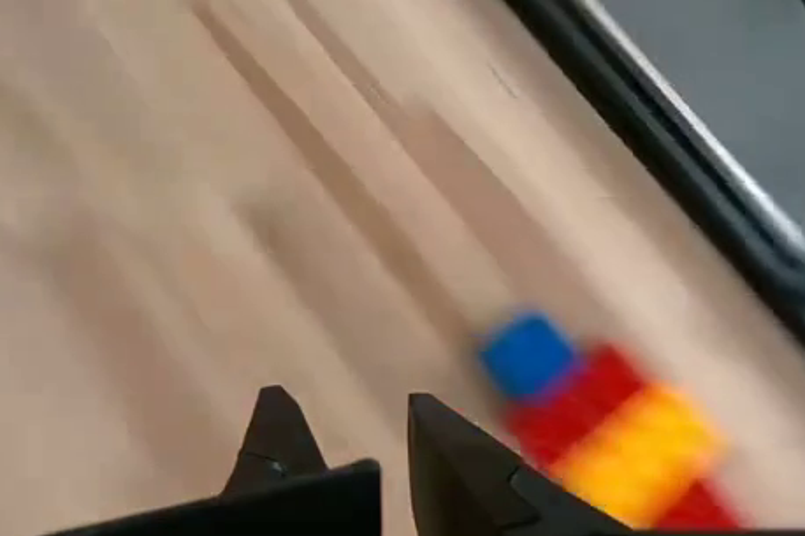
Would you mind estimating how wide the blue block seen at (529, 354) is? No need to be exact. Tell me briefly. 4 centimeters, roughly.
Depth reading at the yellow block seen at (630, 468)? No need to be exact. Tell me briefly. That's 24 centimeters.
